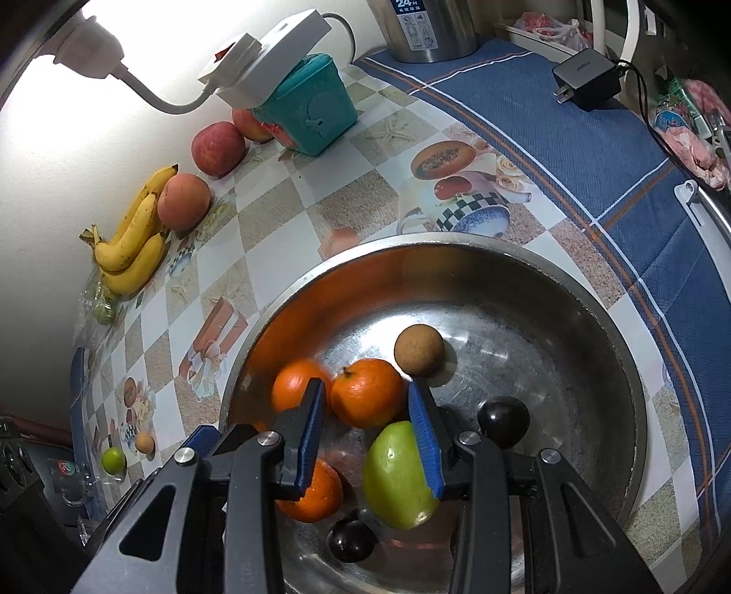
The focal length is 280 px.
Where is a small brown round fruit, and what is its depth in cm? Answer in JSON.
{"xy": [420, 345], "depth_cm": 13.3}
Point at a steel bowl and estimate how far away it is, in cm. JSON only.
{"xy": [524, 332], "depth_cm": 13.1}
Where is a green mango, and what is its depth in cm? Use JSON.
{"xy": [397, 494], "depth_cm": 10.3}
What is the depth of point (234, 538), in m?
0.040
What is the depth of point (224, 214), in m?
0.269
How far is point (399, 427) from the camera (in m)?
0.121
